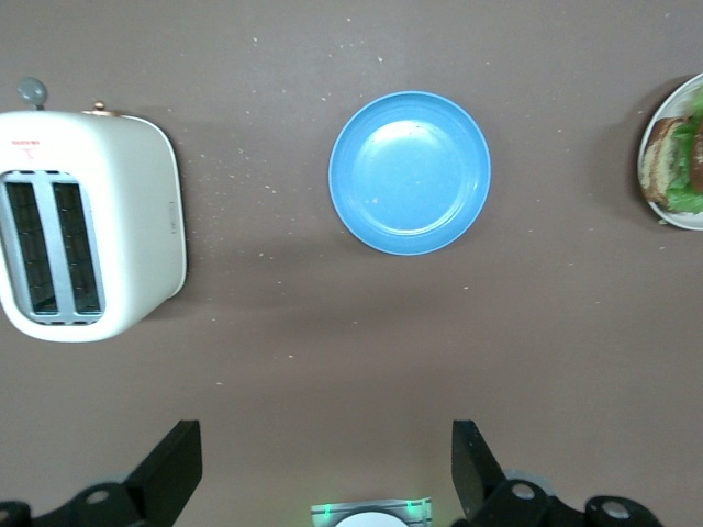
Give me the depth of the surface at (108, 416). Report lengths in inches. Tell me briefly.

Roughly 24.9in.

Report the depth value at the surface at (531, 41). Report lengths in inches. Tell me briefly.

I'd estimate 19.9in.

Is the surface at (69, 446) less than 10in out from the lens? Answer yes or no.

no

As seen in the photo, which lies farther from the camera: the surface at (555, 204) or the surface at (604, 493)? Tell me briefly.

The farther one is the surface at (604, 493).

